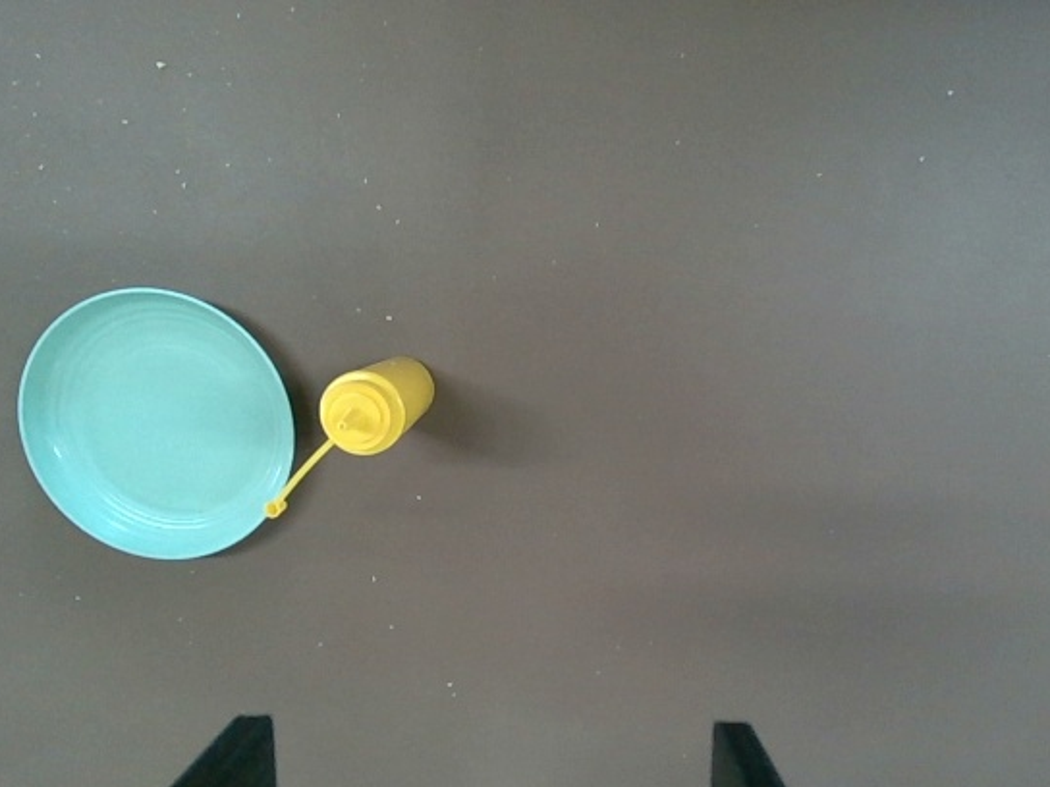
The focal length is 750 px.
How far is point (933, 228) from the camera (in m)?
0.533
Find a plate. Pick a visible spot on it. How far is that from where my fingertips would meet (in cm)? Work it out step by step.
Where the fingertips would meet: at (499, 738), depth ~ 16.4 cm
Plate: at (151, 404), depth ~ 55.2 cm
Ahead = object depth - fingertip depth = 55.2 - 16.4 = 38.8 cm
Right of the fingertips ~ -28.4 cm
Down from the fingertips ~ -10.6 cm
Straight-line distance = sqrt(ahead**2 + right**2 + down**2) = sqrt(38.8**2 + (-28.4)**2 + (-10.6)**2) = 49.2 cm
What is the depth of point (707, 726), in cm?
61.6
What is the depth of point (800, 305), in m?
0.544
